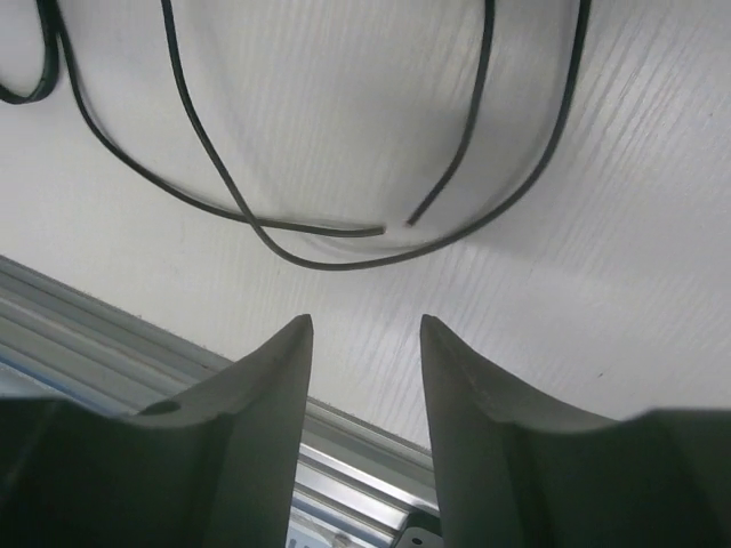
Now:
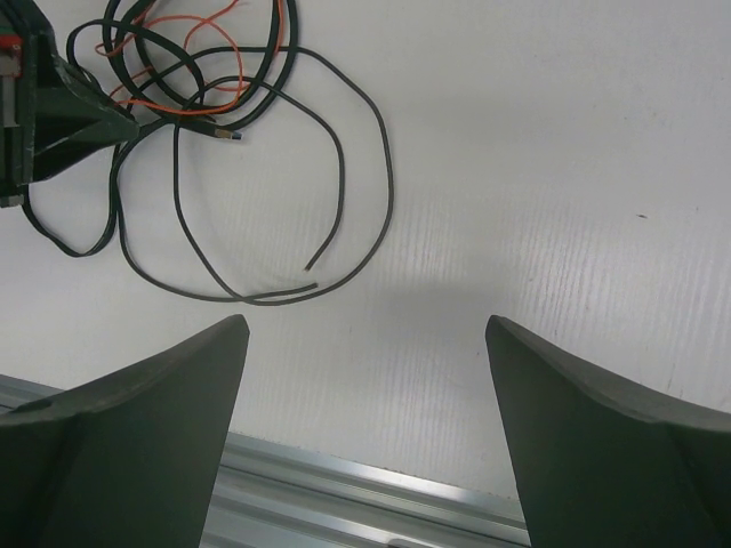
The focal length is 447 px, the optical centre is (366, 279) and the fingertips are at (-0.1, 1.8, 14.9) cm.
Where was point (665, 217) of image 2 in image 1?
out of view
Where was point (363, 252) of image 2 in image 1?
[475, 212]
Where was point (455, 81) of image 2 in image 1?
out of view
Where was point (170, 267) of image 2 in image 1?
[155, 147]
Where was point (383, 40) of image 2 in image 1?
out of view
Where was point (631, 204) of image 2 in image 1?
out of view
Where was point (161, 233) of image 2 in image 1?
[137, 88]
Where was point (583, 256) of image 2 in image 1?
out of view
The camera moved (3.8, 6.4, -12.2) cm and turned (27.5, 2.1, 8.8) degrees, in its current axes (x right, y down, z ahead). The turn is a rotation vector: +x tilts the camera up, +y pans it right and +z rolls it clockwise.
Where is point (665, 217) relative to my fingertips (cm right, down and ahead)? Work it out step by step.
In image 1: out of view, so can't triangulate
Depth by eye ≈ 24.8 cm
Right of the camera ≈ 16.8 cm
Down from the camera ≈ -3.5 cm
From the fingertips = (right, down, depth) − fingertips = (16.8, -3.5, 24.8) − (-0.1, 1.8, 14.9) = (16.9, -5.3, 9.9) cm
Would the fingertips close on that exact spot? no
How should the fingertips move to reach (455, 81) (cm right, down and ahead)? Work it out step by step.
In image 1: out of view, so can't triangulate
Depth by eye ≈ 27.2 cm
Right of the camera ≈ 5.4 cm
Down from the camera ≈ -12.2 cm
From the fingertips = (right, down, depth) − fingertips = (5.4, -12.2, 27.2) − (-0.1, 1.8, 14.9) = (5.5, -14.0, 12.3) cm
Would the fingertips close on that exact spot? no
